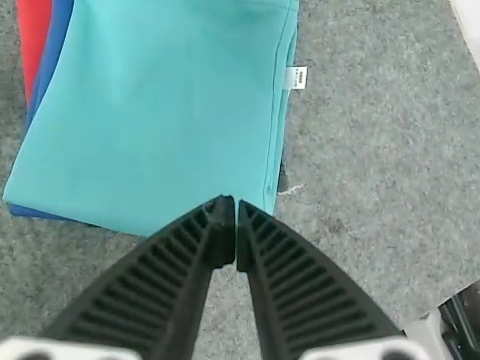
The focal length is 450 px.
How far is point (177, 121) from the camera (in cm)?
25.2
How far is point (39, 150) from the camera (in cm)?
24.4
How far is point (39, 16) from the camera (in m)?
0.282
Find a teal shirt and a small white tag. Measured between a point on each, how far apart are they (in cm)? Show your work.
Teal shirt: at (159, 119), depth: about 25.2 cm
Small white tag: at (294, 74), depth: about 26.6 cm
Gap in the image plane: about 8.1 cm
Depth gap = 26.6 - 25.2 = 1.4 cm
Distance = sqrt(gap in the image plane^2 + depth gap^2) = sqrt(8.1^2 + 1.4^2) = 8.2 cm
